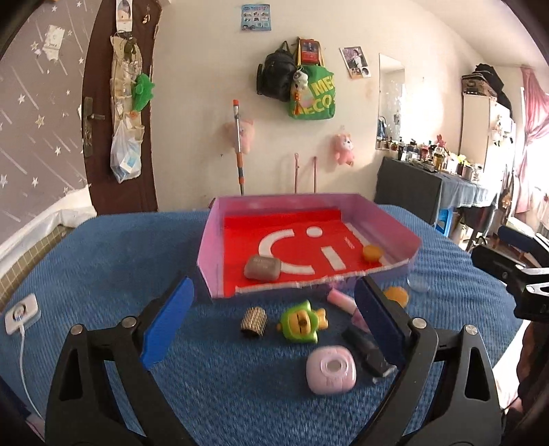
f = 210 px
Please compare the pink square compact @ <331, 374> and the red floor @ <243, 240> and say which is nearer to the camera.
The pink square compact.

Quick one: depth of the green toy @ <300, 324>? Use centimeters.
About 19.1 cm.

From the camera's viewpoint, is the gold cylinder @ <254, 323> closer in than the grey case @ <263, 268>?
Yes.

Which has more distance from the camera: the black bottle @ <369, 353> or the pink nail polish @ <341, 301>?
The pink nail polish.

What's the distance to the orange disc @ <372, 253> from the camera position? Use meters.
About 0.324 m.

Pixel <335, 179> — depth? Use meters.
About 1.600 m.

